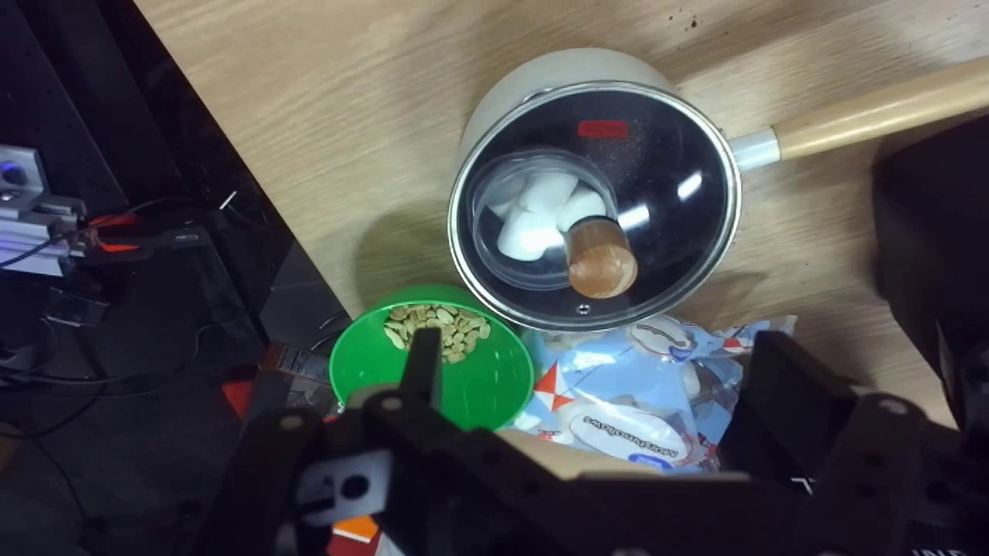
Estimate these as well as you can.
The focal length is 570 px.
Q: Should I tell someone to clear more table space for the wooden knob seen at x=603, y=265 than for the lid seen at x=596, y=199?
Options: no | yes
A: no
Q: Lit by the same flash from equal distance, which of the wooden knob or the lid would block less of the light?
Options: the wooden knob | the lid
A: the wooden knob
